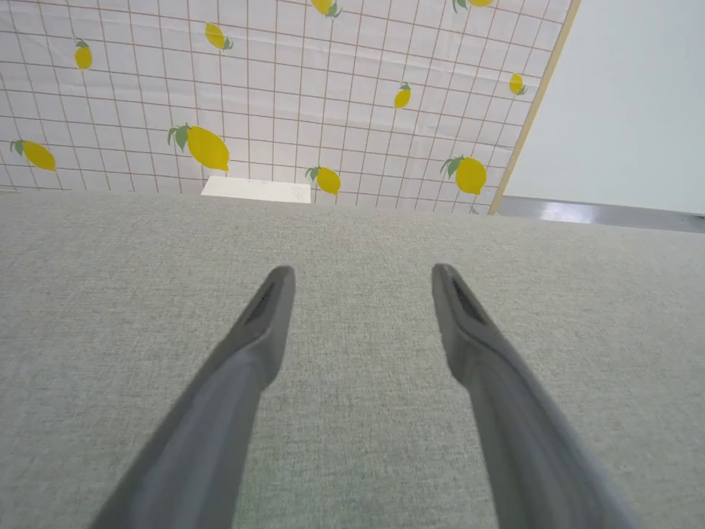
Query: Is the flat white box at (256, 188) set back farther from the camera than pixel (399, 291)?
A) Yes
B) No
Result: A) Yes
